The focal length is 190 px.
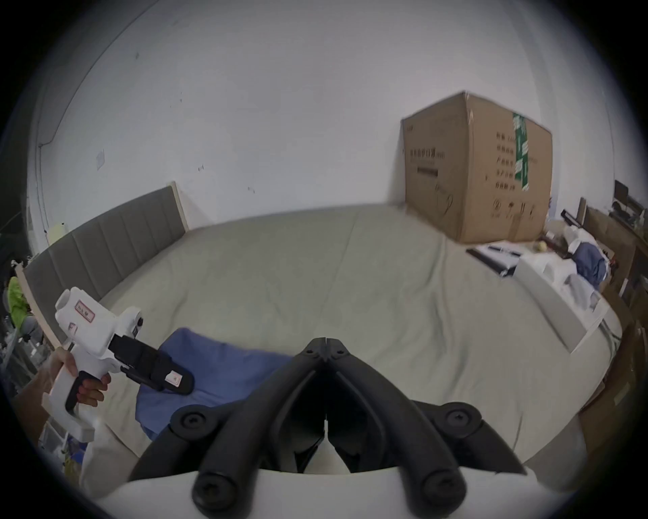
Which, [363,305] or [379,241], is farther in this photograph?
[379,241]

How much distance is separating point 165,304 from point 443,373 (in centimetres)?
65.2

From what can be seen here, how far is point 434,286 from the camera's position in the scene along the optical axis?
0.380 metres

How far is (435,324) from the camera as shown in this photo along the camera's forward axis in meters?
0.294

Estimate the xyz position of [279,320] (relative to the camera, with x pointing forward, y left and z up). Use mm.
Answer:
(353, 84, -117)

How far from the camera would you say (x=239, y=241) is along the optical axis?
76.0 centimetres

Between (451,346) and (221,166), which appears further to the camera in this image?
(221,166)

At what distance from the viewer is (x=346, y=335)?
1.006ft

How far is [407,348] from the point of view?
0.872 feet

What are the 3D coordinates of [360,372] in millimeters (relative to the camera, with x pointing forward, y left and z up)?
(67, -14, -45)

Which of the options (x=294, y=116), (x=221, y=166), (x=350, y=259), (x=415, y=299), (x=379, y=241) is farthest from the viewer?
(x=221, y=166)

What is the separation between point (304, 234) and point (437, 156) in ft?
2.016

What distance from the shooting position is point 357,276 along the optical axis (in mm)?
452

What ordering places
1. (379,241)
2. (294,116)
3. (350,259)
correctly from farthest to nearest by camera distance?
1. (294,116)
2. (379,241)
3. (350,259)

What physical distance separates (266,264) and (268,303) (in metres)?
0.186

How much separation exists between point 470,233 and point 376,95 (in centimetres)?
88.7

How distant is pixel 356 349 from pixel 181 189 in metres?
1.464

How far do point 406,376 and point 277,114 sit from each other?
1229 mm

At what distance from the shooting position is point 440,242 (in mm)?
560

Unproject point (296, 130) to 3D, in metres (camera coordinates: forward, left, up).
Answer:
(0.909, 0.151, 0.716)

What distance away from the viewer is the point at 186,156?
95.3 centimetres

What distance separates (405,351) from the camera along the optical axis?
261 millimetres

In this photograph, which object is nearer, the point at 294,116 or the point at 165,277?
the point at 165,277
